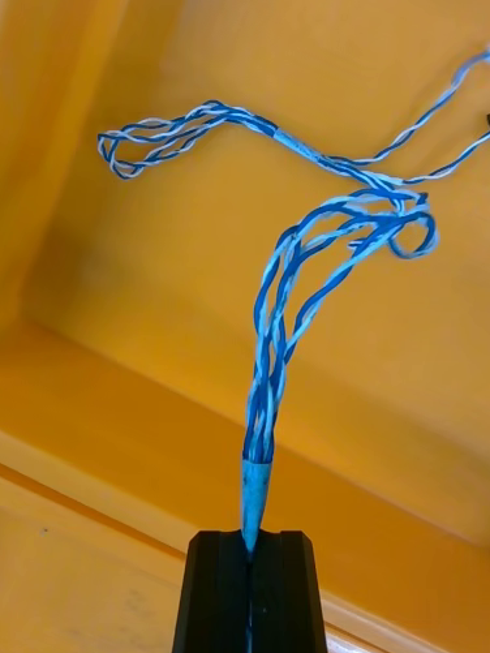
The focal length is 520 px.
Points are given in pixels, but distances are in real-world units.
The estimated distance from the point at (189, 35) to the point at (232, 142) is 4.2 centimeters.
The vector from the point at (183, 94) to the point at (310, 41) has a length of 5.2 centimeters.
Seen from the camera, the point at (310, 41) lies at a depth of 18.2 centimeters.
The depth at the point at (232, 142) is 20.1 centimeters.
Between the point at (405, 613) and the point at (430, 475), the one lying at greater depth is the point at (430, 475).
